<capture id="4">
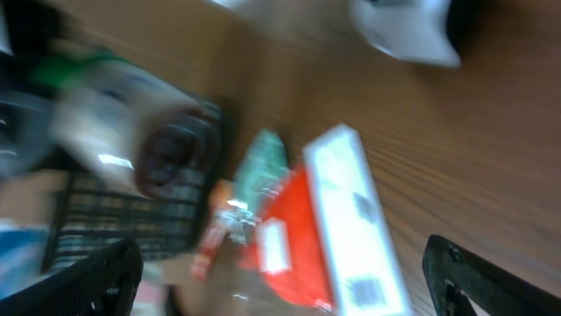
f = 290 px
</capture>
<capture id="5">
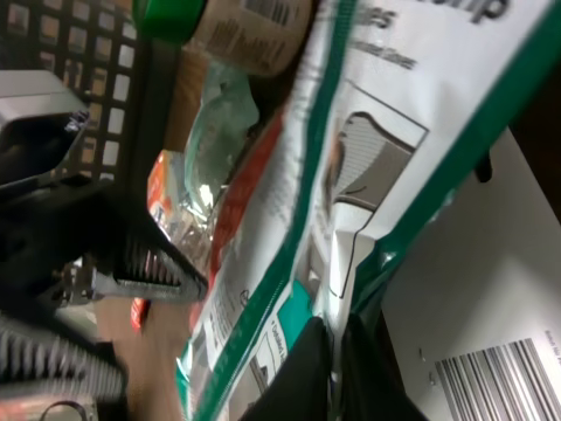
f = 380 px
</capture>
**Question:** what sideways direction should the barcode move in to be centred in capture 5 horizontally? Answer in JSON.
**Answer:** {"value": "left"}

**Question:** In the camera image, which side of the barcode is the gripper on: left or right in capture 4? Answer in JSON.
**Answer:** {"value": "left"}

